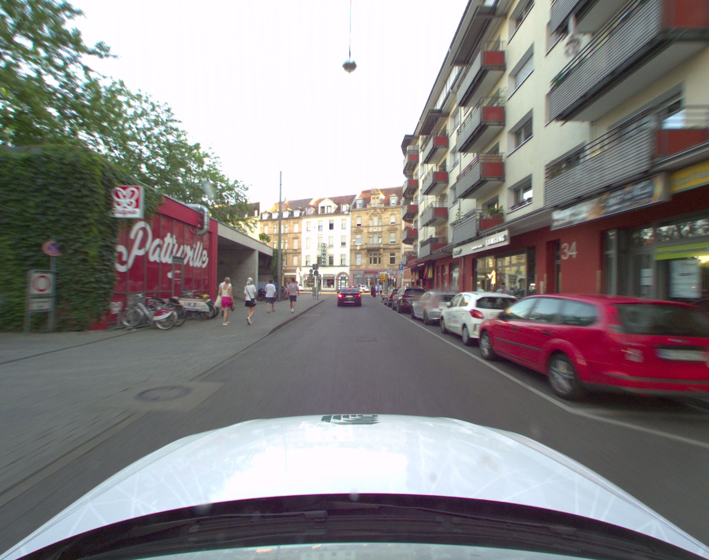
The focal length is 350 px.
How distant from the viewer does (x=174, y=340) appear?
9.54 meters

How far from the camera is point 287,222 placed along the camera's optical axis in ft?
255

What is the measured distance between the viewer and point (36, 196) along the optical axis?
9.78 meters

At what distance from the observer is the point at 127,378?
572 centimetres

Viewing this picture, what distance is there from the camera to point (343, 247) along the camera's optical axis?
237ft

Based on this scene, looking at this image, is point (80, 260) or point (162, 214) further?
point (162, 214)

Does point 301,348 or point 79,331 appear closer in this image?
point 301,348

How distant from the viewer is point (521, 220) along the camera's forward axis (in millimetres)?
13492

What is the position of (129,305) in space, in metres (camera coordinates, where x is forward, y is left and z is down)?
(10.85, 7.20, 0.81)

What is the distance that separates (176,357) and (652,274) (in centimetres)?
1196

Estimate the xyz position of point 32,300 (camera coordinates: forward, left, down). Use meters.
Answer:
(9.02, 8.62, 0.54)

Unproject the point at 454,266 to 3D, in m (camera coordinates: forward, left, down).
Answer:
(26.91, -7.69, -1.03)

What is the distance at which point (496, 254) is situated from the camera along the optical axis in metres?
18.8

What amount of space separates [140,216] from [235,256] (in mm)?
17800

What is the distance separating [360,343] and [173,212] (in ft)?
35.7

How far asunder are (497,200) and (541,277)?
6670 mm

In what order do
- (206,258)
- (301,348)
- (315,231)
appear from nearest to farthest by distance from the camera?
(301,348)
(206,258)
(315,231)

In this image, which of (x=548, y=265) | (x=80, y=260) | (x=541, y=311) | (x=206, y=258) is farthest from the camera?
(x=206, y=258)

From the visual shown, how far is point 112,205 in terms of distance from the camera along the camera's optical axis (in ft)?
35.0

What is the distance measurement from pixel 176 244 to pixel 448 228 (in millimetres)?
19728

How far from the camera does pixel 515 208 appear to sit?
1698 cm

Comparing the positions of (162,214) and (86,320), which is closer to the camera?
(86,320)

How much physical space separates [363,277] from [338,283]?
19.5 ft
